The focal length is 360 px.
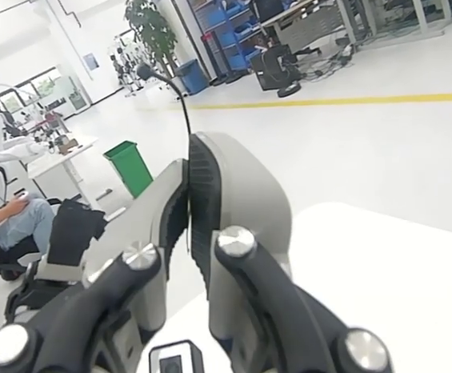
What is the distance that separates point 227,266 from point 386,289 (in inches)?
17.07

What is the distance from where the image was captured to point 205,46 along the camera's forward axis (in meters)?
4.948

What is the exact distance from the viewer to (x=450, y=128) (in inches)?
78.36

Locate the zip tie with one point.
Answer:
(183, 105)

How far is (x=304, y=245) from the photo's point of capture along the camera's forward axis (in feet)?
1.929

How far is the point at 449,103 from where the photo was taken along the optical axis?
2196mm

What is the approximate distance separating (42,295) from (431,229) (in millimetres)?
495

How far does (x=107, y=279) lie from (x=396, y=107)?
2.669m

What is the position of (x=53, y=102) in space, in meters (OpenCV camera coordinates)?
(-3.212, -1.577, 6.145)

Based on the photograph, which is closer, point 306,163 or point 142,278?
point 142,278

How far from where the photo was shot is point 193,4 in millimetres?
4641

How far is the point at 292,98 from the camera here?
11.434 ft

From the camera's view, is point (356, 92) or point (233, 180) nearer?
point (233, 180)

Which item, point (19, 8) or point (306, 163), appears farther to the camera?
point (19, 8)

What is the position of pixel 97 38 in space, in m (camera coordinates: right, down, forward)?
(-2.499, -2.849, 6.357)

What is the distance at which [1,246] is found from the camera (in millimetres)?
1963

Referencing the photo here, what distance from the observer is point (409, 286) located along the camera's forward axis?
17.90 inches
